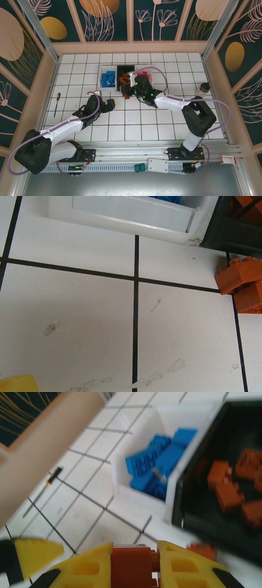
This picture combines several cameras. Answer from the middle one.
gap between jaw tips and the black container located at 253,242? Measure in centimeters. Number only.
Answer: 17.1
